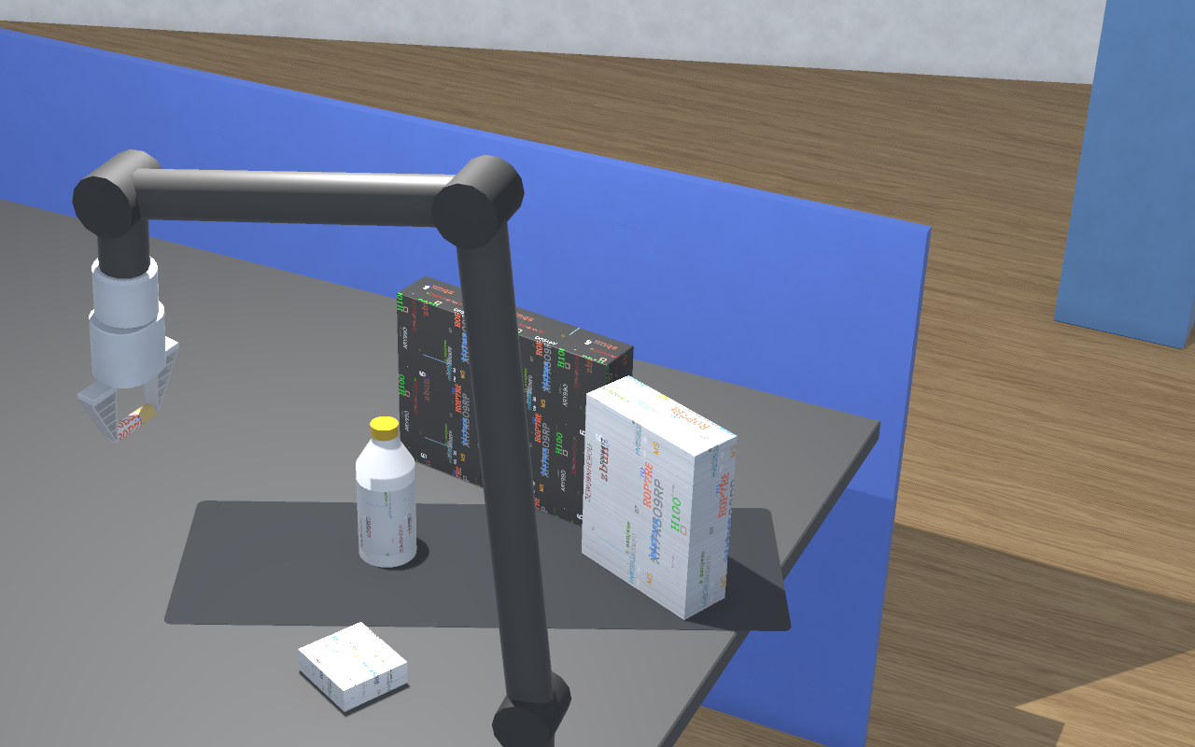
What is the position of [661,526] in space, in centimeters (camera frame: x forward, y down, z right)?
(202.4, 16.0, 6.7)

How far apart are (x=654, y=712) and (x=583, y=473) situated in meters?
0.30

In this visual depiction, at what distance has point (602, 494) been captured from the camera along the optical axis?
208.5cm

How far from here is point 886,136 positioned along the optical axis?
4.82 m

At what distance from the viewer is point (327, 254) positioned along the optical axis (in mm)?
2793

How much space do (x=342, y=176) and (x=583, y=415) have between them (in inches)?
26.18

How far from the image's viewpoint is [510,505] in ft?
5.28

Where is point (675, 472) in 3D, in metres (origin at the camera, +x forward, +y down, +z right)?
(1.978, 0.102, 0.080)

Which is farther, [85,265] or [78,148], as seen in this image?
[78,148]

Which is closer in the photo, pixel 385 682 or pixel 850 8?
pixel 385 682

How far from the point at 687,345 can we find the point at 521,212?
28.9 cm

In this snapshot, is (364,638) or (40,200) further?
(40,200)

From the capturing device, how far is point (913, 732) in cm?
282.7

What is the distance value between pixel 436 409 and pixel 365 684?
1.438ft

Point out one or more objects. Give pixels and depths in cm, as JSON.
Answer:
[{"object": "box", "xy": [657, 495], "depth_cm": 201.2}, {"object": "battery", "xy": [134, 421], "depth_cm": 171.5}]

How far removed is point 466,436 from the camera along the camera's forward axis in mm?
2241

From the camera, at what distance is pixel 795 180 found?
456.5 cm

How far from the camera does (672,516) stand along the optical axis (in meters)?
2.00
